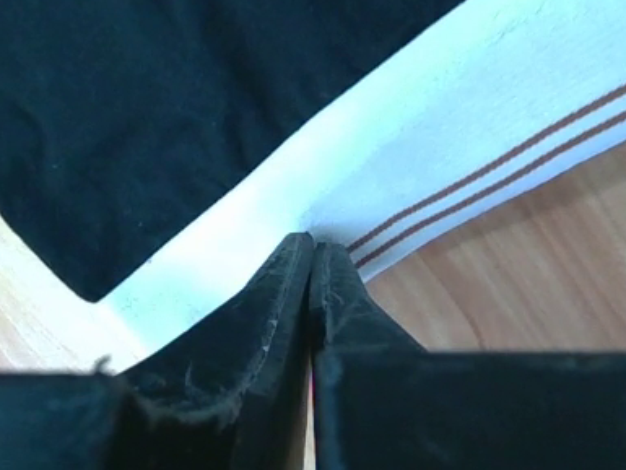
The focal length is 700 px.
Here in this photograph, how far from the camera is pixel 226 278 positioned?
0.17 m

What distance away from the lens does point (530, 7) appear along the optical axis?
0.408 ft

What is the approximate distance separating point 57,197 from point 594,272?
0.13 m

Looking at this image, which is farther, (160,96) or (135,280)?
(135,280)

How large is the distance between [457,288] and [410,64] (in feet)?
0.17

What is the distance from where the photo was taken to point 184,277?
17.2cm

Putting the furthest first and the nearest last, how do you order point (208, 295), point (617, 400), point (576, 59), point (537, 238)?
point (208, 295)
point (537, 238)
point (576, 59)
point (617, 400)

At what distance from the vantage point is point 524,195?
0.469ft

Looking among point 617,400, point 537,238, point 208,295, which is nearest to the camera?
point 617,400

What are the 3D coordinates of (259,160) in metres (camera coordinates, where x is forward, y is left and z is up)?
(0.154, 0.012, 0.017)

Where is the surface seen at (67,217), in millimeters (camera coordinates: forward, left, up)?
(175, 60, 5)

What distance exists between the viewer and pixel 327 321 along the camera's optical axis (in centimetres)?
9.8

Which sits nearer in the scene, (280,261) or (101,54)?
(280,261)

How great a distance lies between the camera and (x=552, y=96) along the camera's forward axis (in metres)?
0.13

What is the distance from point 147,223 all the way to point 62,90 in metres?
0.04

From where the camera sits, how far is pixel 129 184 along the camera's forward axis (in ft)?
0.55

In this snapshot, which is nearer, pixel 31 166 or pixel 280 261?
pixel 280 261

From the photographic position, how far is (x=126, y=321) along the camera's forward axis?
184mm

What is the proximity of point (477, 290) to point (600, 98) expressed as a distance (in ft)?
0.16

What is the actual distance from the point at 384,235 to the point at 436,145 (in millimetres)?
23

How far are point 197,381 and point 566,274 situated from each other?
0.317 feet

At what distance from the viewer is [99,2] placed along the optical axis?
0.499 feet

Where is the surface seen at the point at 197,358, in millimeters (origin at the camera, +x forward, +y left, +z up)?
(85, 14, -14)
